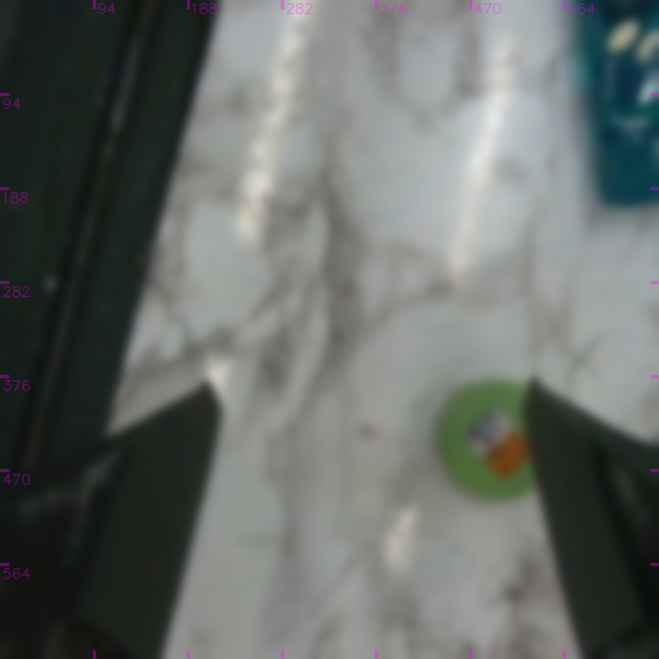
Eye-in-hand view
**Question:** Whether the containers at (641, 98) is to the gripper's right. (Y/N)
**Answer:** Y.

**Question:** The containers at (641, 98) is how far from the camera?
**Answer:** 21.5 cm from the camera.

